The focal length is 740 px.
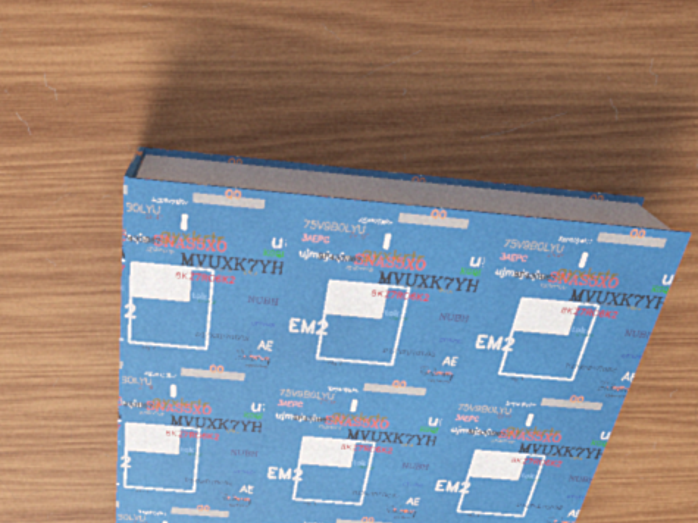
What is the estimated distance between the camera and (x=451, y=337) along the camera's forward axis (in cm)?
22.3

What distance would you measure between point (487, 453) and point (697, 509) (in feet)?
0.375

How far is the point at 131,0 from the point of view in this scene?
198 millimetres

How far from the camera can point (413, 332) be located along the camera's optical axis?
0.220 metres

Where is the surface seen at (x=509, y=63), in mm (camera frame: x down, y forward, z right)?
(-56, 219, 45)

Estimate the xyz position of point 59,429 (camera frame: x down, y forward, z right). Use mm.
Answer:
(61, 255, -104)

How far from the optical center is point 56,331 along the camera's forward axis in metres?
0.238

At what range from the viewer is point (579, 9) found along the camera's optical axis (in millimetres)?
215

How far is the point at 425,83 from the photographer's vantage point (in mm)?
218

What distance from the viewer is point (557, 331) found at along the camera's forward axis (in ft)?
0.741

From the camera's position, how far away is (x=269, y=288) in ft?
0.685

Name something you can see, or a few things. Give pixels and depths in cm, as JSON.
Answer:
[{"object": "book", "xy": [363, 391], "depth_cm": 22.8}]
